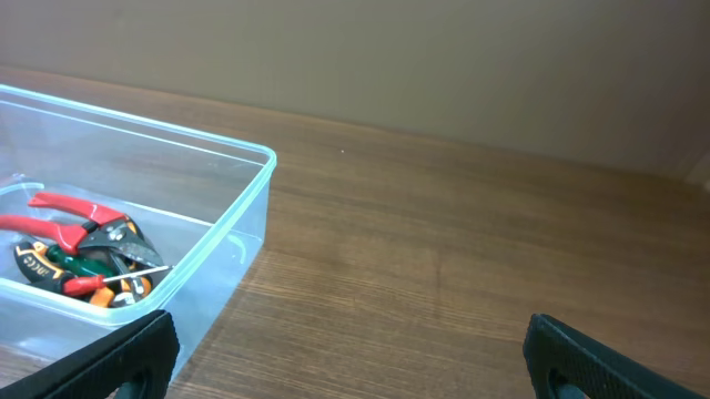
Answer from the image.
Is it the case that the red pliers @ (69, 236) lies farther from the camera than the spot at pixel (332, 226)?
No.

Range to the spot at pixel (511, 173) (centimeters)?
~55.0 centimeters.

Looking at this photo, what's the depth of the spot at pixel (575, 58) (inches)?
~20.7 inches.

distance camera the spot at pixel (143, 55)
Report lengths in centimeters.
~60.2 centimeters.

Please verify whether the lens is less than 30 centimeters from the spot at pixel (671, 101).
No.

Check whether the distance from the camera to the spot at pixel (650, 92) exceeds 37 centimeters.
Yes.

